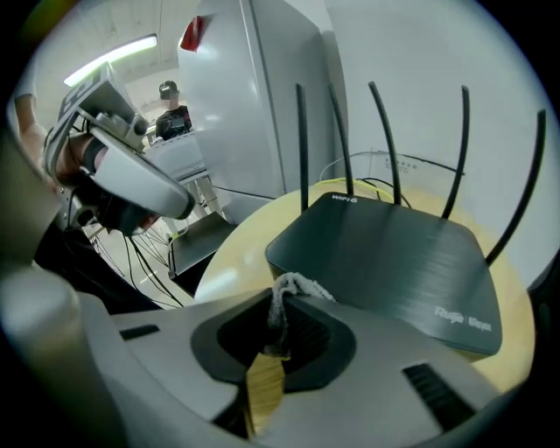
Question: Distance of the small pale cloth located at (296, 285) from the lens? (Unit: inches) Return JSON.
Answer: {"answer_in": 4.1}

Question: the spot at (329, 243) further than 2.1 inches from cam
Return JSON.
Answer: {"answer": true}

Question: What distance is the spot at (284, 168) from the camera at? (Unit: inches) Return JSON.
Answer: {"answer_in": 16.0}

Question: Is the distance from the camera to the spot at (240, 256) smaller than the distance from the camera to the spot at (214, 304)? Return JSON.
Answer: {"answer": false}

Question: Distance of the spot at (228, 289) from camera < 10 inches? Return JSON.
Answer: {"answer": true}

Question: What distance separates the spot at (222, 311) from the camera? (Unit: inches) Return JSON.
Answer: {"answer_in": 2.5}

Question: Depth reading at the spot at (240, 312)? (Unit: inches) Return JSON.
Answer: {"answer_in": 2.6}

